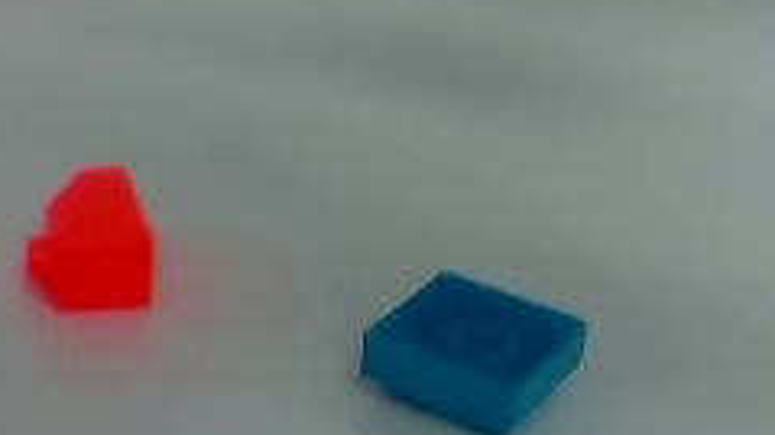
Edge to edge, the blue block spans 3 centimetres.
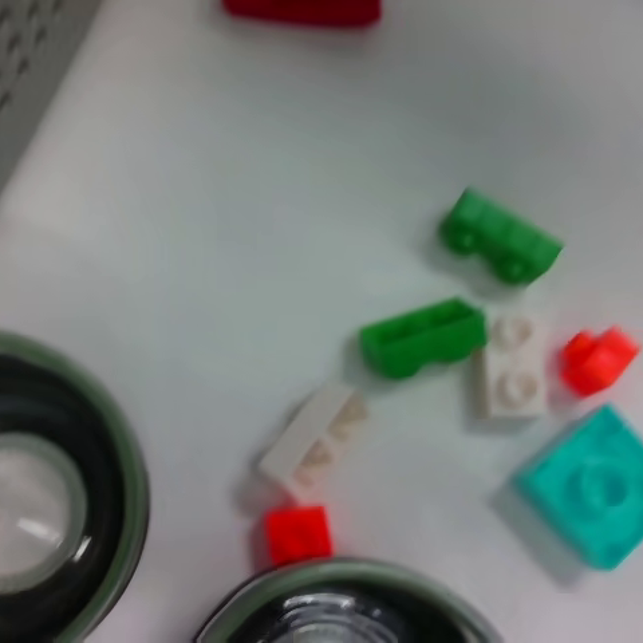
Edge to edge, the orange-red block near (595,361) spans 2 centimetres.
